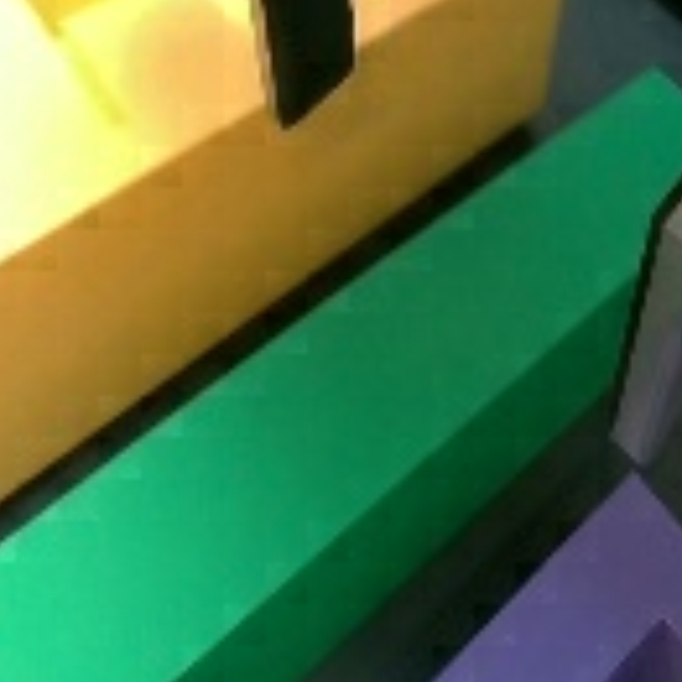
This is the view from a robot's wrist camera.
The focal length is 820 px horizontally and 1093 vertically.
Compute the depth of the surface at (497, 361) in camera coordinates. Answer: About 7 in.
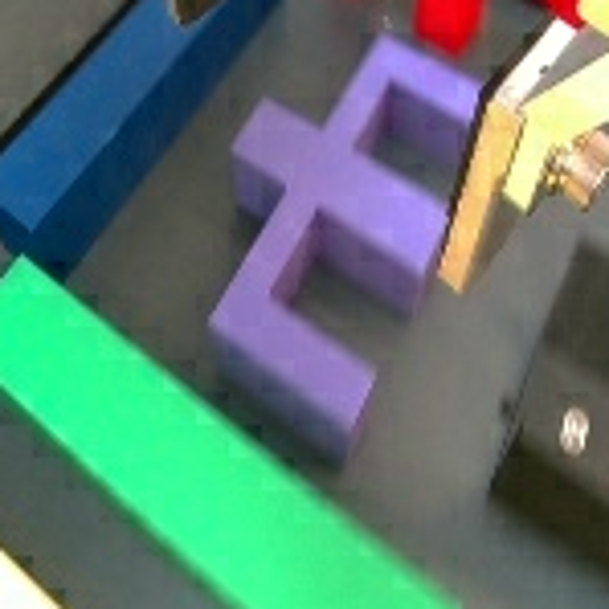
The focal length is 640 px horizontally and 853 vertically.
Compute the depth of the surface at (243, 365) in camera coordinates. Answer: About 11 in.
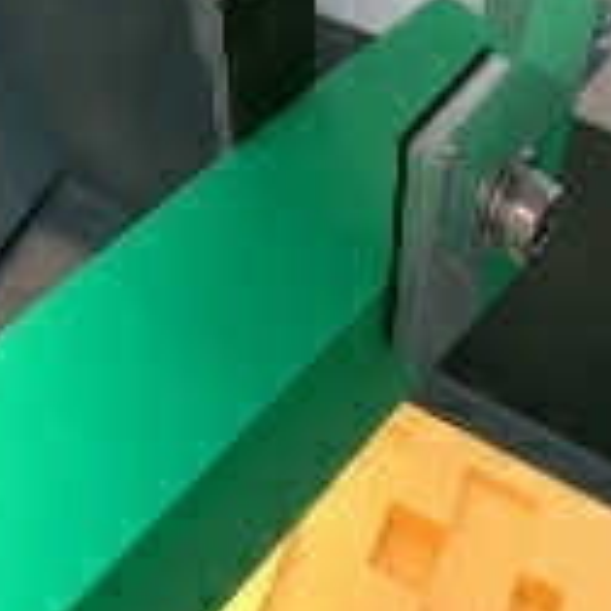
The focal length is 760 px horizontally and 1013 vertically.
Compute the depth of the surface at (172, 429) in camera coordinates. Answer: About 4 in.
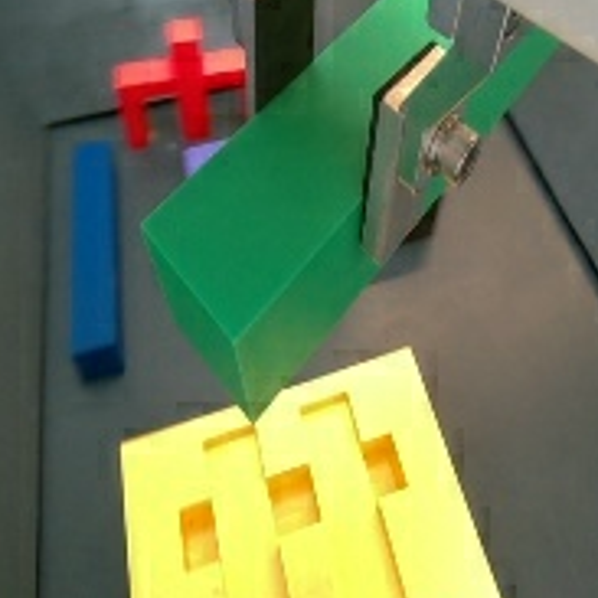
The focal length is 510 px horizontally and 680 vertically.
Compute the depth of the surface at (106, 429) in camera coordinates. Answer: About 17 in.
